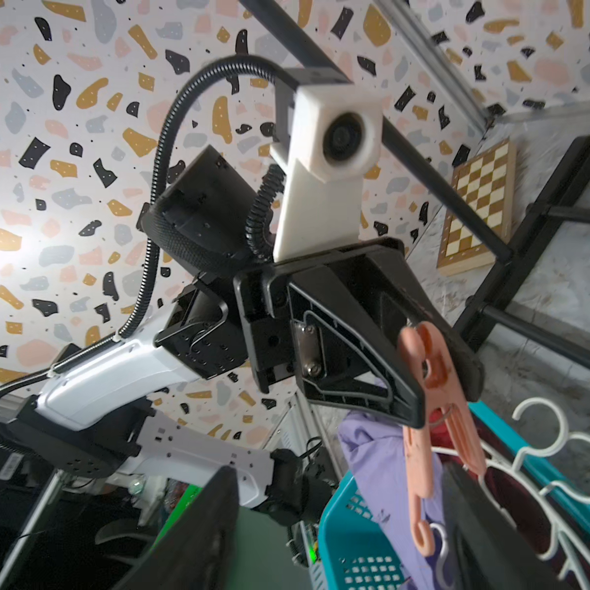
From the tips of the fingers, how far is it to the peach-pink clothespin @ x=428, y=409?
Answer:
Around 1.6 in.
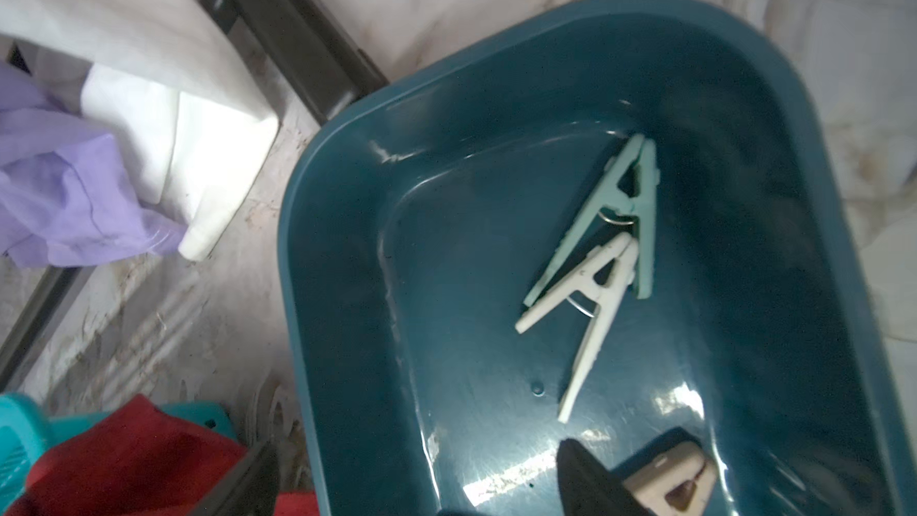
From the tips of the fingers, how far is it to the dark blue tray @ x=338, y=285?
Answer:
Around 3.4 in.
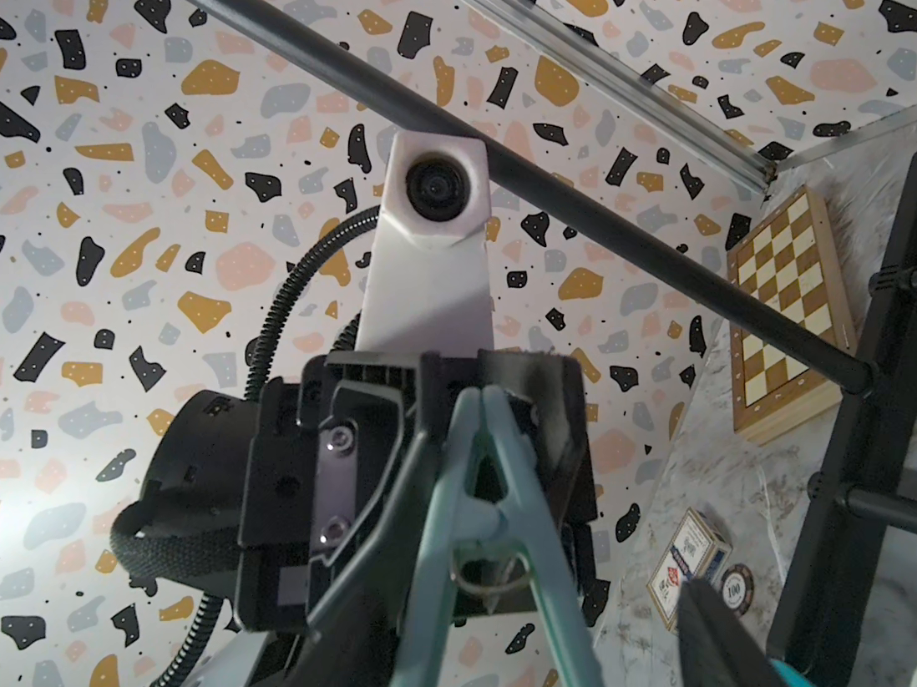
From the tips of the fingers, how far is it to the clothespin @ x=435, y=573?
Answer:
Around 0.7 in.
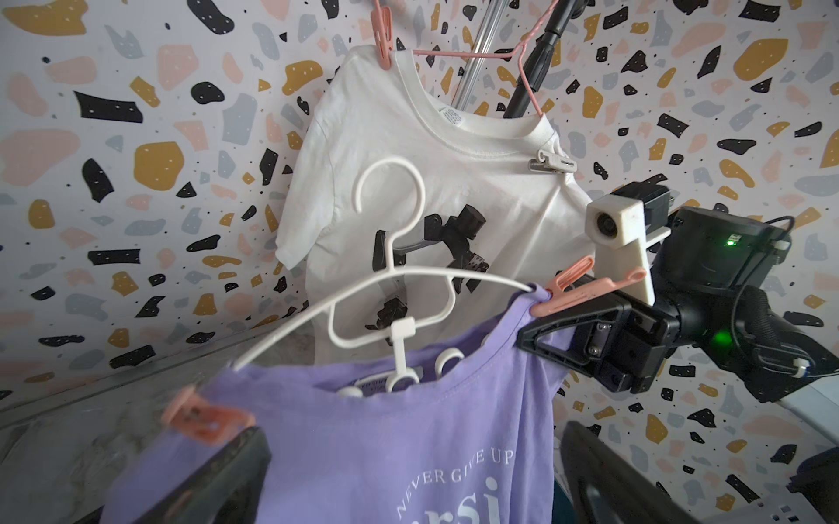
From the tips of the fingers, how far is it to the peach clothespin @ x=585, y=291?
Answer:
Around 7.4 in.
